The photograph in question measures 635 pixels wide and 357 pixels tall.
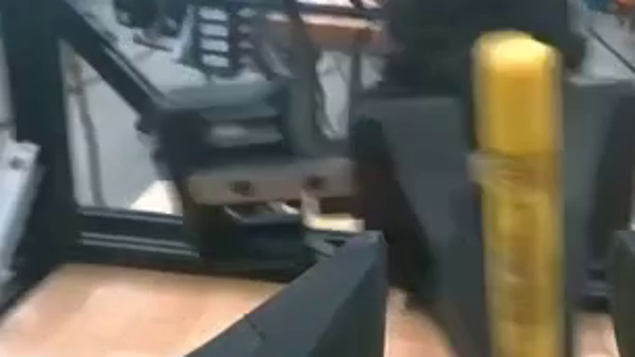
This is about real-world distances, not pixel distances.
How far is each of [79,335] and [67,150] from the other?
0.493ft

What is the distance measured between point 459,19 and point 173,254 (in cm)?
46.2

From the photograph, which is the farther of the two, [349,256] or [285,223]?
[285,223]

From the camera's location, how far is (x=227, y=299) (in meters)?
0.57

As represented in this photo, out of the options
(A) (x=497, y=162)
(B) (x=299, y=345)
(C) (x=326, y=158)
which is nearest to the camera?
(B) (x=299, y=345)

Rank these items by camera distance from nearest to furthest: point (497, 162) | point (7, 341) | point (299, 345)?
point (299, 345) < point (497, 162) < point (7, 341)

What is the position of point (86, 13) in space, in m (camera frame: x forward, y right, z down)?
(0.548, -0.171, -0.126)

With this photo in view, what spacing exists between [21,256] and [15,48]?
0.17 metres

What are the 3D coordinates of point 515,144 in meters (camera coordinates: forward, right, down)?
(0.087, 0.026, -0.005)

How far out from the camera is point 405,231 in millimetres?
162

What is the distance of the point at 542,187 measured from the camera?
88 mm

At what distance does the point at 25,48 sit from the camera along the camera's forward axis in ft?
1.82

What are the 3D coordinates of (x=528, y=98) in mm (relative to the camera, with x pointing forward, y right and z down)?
(84, 27, -10)

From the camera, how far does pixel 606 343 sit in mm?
514

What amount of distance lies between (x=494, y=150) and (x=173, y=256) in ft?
1.78

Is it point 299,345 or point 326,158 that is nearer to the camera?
point 299,345

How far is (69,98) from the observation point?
576 mm

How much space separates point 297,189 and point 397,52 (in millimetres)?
50

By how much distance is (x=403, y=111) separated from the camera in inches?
6.86

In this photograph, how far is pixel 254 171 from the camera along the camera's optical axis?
0.657 ft

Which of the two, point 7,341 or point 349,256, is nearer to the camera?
point 349,256

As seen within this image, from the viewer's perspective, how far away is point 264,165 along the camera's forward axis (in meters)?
0.20

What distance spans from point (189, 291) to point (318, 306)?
52.5cm
